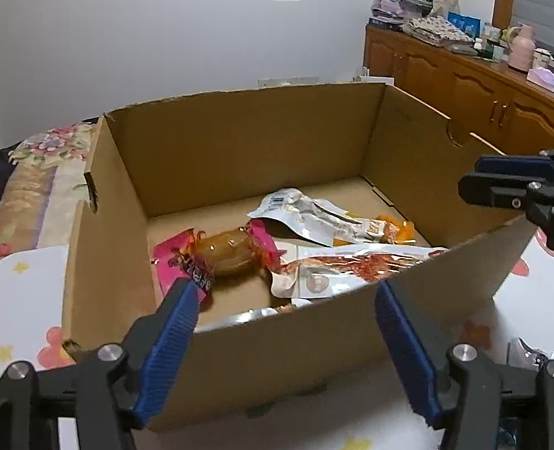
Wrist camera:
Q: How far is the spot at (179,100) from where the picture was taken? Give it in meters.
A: Approximately 0.282 meters
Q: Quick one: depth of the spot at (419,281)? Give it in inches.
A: Approximately 6.0 inches
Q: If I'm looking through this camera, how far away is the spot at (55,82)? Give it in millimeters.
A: Approximately 1508 millimeters
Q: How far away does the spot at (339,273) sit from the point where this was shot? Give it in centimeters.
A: Approximately 26.9 centimeters
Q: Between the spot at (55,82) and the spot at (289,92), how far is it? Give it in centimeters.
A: Approximately 187.2 centimeters
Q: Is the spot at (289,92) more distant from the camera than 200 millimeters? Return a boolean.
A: True
